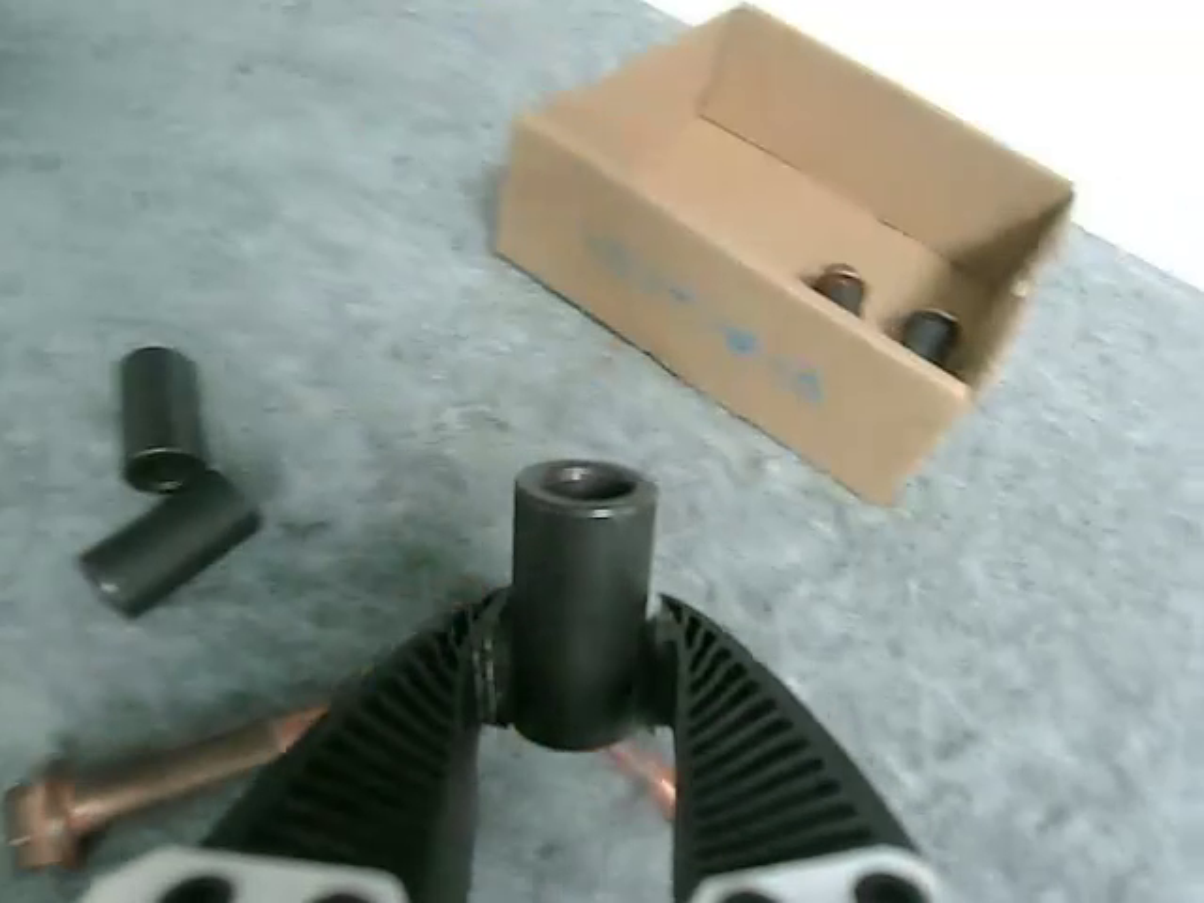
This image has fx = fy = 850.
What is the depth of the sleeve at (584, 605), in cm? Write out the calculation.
Physical size: about 1.8 cm
Endpoints: (511, 600), (648, 610)
Size in pixels = sqrt((648 - 511)^2 + (610 - 600)^2) = 137 px
Depth = focal length * physical size / size in pixels = 850 * 1.8 / 137 = 11.2 cm
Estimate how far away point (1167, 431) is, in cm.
31.8
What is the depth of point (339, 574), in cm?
20.2
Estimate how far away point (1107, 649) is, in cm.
24.5
